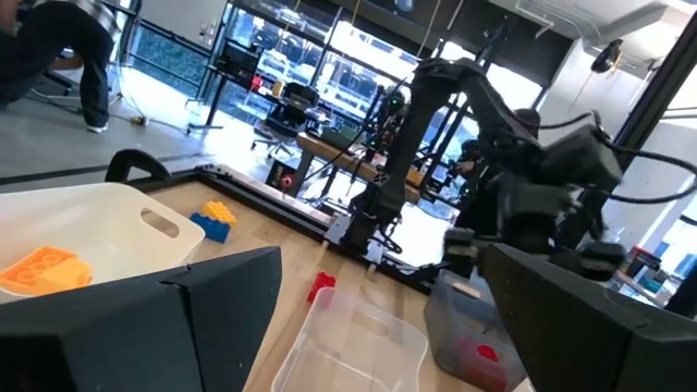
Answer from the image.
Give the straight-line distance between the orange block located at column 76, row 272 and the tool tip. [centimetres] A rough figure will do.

31 centimetres

